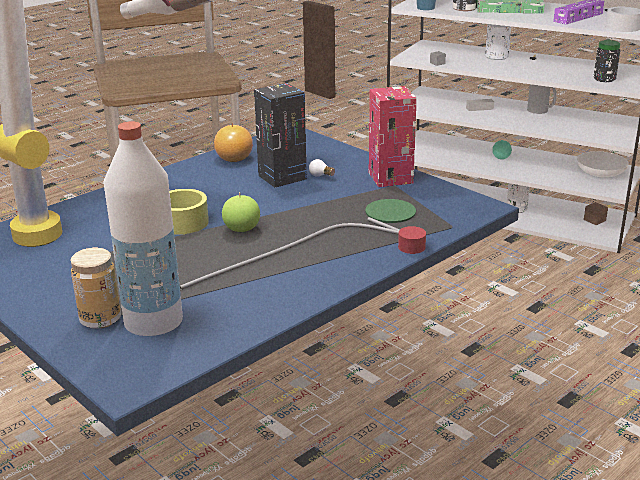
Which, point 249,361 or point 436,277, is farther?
point 436,277

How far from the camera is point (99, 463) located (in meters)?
1.914

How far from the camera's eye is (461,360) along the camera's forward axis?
2.227 meters

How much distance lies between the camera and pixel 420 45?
9.668 feet

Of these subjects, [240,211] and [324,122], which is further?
[324,122]

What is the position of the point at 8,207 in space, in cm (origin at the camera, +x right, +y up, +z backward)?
(-109.2, 11.4, -306.2)

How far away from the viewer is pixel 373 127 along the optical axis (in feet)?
5.624

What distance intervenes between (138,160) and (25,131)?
37.9 centimetres

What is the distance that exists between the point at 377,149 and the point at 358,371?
704 millimetres

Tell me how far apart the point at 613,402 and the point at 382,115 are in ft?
3.090

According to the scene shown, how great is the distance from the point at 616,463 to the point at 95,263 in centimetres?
123.8

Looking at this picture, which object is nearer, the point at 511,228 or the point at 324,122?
the point at 511,228

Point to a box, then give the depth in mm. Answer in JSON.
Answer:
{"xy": [392, 136], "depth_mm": 1686}

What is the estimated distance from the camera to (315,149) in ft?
6.269

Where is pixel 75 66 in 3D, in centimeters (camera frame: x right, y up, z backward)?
(-127.2, 90.2, -454.2)

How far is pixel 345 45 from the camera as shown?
4.813 metres

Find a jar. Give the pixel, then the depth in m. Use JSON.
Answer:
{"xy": [95, 288], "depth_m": 1.263}

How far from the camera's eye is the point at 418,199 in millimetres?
1680

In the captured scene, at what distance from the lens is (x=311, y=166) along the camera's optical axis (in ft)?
5.790
